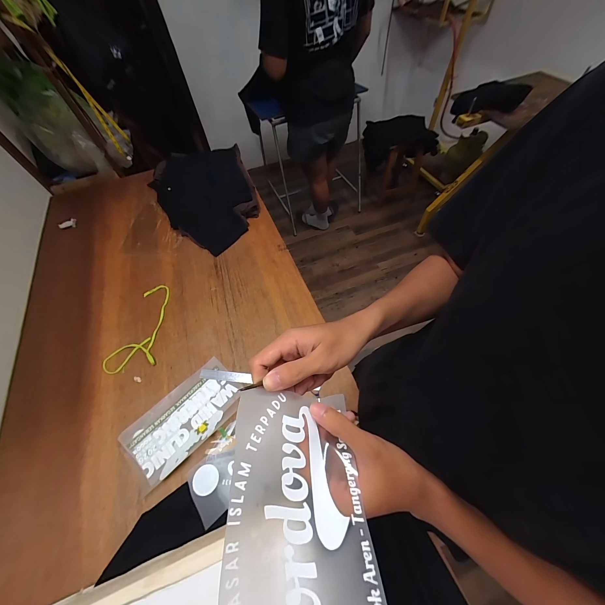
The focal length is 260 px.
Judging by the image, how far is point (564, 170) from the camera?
10.24 inches

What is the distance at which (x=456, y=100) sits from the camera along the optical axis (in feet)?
4.664

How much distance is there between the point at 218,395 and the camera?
0.684m

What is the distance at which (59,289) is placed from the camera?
924 millimetres

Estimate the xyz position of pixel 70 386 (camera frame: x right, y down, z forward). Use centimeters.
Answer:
(-67.1, 24.3, 74.8)

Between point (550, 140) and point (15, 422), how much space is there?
48.37 inches

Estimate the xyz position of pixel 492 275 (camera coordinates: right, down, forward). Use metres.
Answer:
(0.236, -0.033, 0.321)

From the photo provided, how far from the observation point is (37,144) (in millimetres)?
1105

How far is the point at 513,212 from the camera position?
300mm

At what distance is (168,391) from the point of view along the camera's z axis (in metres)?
0.704

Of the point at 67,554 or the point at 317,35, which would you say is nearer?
the point at 67,554

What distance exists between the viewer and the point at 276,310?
32.18 inches

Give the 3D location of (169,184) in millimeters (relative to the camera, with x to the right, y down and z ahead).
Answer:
(-560, -498, 1089)

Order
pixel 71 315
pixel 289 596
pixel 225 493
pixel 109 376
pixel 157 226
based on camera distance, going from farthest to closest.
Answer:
pixel 157 226, pixel 71 315, pixel 109 376, pixel 225 493, pixel 289 596

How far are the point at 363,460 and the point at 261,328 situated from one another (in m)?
0.593

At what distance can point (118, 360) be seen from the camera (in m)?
0.744

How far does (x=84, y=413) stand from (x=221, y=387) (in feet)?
1.224

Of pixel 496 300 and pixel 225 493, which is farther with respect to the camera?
pixel 225 493

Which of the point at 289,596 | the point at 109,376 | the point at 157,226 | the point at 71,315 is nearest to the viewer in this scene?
the point at 289,596

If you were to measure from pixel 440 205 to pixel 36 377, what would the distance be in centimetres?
222.9

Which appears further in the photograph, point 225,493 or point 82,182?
point 82,182

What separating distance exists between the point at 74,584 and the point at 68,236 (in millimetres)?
1107

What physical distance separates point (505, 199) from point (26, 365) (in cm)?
123.0
